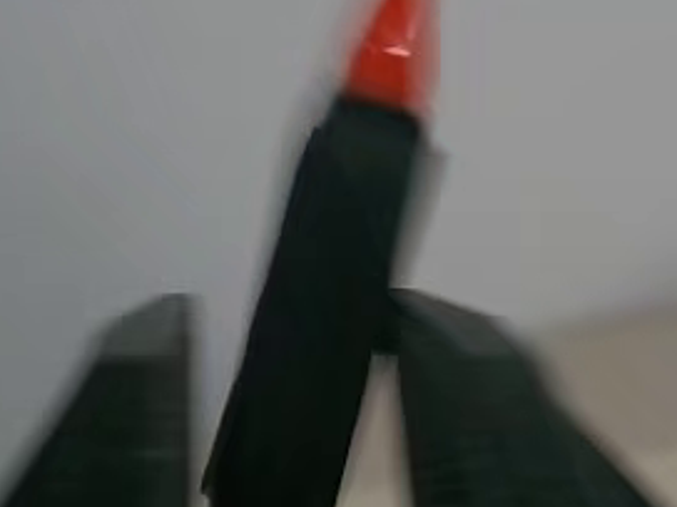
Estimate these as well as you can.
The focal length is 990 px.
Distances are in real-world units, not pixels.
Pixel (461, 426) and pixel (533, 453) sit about 0.006 m from each other.
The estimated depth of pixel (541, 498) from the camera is 0.072 m.
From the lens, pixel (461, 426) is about 0.077 m away.
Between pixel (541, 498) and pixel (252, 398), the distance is 0.035 m.
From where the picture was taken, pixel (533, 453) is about 0.075 m away.
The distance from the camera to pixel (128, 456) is 0.071 m.
